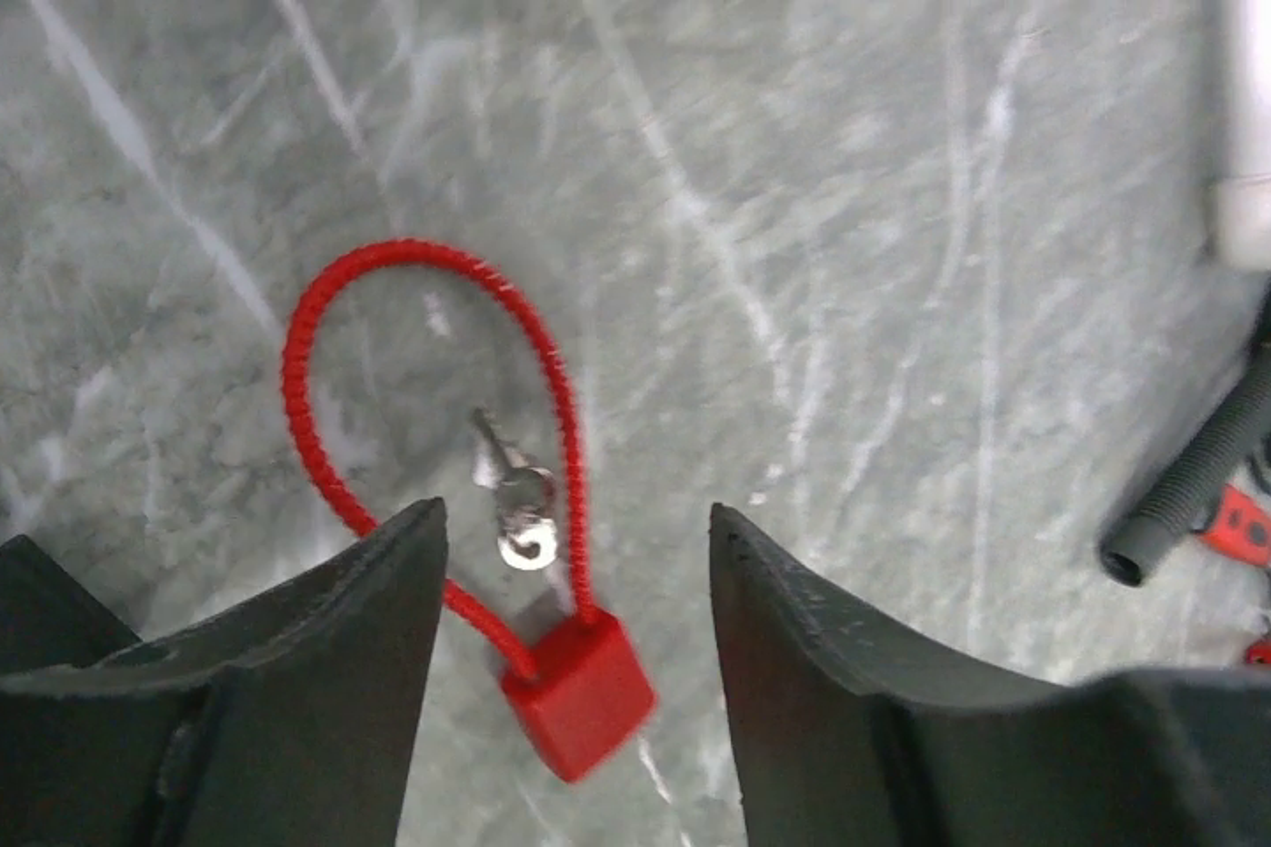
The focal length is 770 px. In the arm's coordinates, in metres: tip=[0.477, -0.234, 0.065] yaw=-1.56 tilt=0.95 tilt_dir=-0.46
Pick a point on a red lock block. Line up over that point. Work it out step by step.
Red lock block: at (581, 706)
Going straight down, the gripper lands at: (482, 485)
Offset right in the picture ≈ 0.019 m
Offset up in the picture ≈ -0.054 m
Picture right, in the arm's axes = (cos(yaw), sin(yaw)) = (cos(-1.56), sin(-1.56)) = (0.011, -1.000)
Picture up, in the arm's axes = (-sin(yaw), cos(yaw)) = (1.000, 0.011)
Move = offset right · picture right + offset up · picture up = 0.019 · (0.011, -1.000) + (-0.054) · (1.000, 0.011) = (-0.054, -0.020) m
Target = tip + move = (0.477, -0.234) + (-0.054, -0.020) = (0.423, -0.254) m
Length of the move = √((-0.054)² + (-0.020)²) = 0.058 m
Already lined up (within 0.02 m)? 0.058 ≥ 0.02, so no
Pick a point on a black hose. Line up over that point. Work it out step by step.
Black hose: at (1148, 530)
Going straight down, the gripper lands at: (482, 485)
Offset right in the picture ≈ 0.336 m
Offset up in the picture ≈ -0.044 m
Picture right, in the arm's axes = (cos(yaw), sin(yaw)) = (cos(-1.56), sin(-1.56)) = (0.011, -1.000)
Picture up, in the arm's axes = (-sin(yaw), cos(yaw)) = (1.000, 0.011)
Move = offset right · picture right + offset up · picture up = 0.336 · (0.011, -1.000) + (-0.044) · (1.000, 0.011) = (-0.040, -0.336) m
Target = tip + move = (0.477, -0.234) + (-0.040, -0.336) = (0.437, -0.570) m
Length of the move = √((-0.040)² + (-0.336)²) = 0.338 m
Already lined up (within 0.02 m)? 0.338 ≥ 0.02, so no
